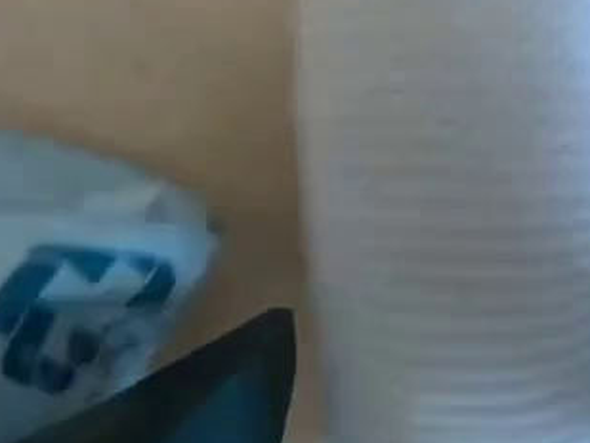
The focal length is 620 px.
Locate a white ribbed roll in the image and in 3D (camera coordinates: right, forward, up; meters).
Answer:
(476, 230), at (0.027, 0.088, -0.001)

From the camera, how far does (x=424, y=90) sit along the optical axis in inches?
3.42

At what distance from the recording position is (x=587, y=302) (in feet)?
0.292

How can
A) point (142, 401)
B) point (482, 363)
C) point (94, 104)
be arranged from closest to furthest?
point (142, 401)
point (482, 363)
point (94, 104)

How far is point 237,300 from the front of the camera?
118 millimetres

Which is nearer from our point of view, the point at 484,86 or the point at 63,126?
the point at 484,86

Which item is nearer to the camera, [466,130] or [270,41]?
[466,130]

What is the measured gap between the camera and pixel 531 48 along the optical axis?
0.273ft

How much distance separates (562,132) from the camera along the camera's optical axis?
0.279 feet

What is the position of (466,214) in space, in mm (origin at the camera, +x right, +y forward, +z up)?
(25, 88, 1)

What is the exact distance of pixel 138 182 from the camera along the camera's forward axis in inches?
4.28

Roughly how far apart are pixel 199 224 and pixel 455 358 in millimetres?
47

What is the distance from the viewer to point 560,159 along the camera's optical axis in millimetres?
86

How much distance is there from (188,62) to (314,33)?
24 mm

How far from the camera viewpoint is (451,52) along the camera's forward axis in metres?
0.085

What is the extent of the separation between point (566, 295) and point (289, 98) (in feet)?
0.187

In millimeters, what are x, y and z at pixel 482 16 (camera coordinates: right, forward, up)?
(26, 83, 29)

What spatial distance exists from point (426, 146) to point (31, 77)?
0.223 feet
